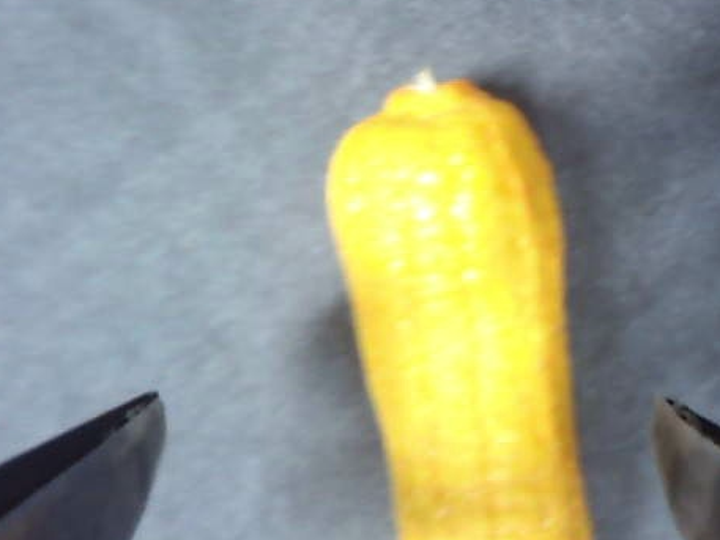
Operator: From the camera, how far is the spot at (251,252)? Measure in inches.
Robot: Looks like 6.5 inches.
Operator: If I'm looking through this camera, how far away is the spot at (703,14)? Measure in inches.
Robot: Roughly 5.6 inches.
Operator: i need the depth for the spot at (659,270)
Measure in inches.
Robot: The spot at (659,270) sits about 5.9 inches away.
Operator: Which is nearest the camera out of the spot at (493,70) and the spot at (125,389)?
Robot: Looks like the spot at (493,70).
